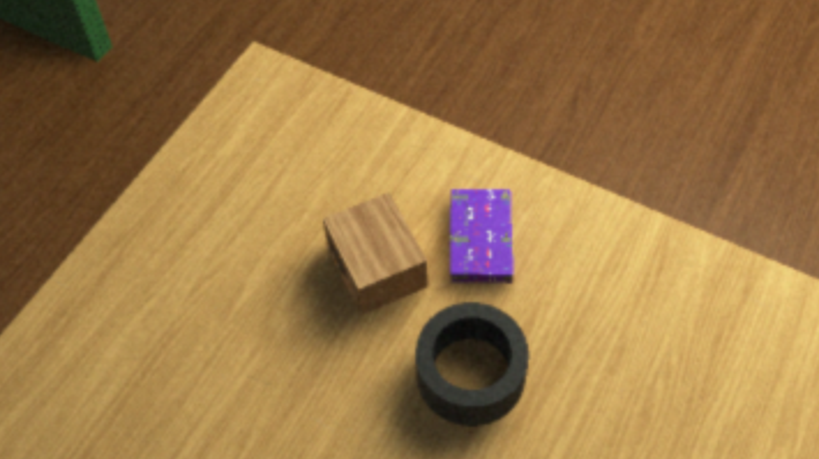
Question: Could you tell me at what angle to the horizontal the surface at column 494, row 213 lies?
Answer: 0°

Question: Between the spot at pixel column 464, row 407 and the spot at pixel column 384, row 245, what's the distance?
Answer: 187 millimeters

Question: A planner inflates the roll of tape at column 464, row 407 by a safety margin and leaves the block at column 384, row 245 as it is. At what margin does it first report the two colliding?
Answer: 52 millimeters

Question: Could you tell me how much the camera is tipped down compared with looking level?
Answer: 58°

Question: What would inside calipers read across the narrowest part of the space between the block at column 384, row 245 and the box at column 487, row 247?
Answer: 25 millimeters

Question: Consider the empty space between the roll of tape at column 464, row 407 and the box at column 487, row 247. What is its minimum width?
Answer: 48 millimeters

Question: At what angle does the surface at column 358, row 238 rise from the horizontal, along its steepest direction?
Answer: 0°

